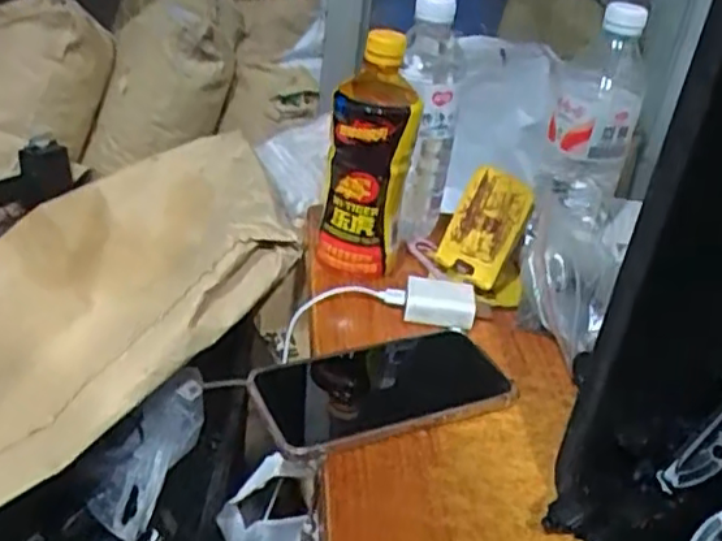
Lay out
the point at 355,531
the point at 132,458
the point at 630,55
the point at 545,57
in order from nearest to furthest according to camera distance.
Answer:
the point at 355,531, the point at 630,55, the point at 132,458, the point at 545,57

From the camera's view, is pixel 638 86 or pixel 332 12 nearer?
pixel 638 86

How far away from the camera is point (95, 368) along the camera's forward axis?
2.550ft

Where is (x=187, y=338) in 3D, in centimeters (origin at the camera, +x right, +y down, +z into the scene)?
(-16.3, 6.4, 72.2)

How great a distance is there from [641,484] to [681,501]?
2.0cm

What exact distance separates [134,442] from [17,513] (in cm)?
13.7

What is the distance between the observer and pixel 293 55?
4.633 feet

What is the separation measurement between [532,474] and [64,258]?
56.4cm

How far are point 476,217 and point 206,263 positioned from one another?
0.946 feet

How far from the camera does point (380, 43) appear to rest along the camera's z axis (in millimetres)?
555

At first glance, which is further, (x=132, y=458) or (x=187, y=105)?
(x=187, y=105)

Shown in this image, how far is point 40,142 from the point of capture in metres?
1.374

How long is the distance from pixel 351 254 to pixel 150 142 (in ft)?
3.002

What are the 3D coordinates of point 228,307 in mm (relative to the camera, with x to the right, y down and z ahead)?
(-127, 36, 738)

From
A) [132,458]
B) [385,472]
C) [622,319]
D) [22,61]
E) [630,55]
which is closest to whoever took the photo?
[622,319]

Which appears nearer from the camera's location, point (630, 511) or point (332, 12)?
point (630, 511)

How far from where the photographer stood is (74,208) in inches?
33.11

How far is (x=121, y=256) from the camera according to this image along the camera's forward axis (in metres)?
0.839

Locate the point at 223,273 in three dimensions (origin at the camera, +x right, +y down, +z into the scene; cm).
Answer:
(-13.4, 0.3, 74.6)

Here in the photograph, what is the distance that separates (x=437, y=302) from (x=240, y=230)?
0.250 metres

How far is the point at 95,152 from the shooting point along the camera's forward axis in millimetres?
1500

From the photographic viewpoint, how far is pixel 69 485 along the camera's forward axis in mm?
816

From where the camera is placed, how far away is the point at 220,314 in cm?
73.4
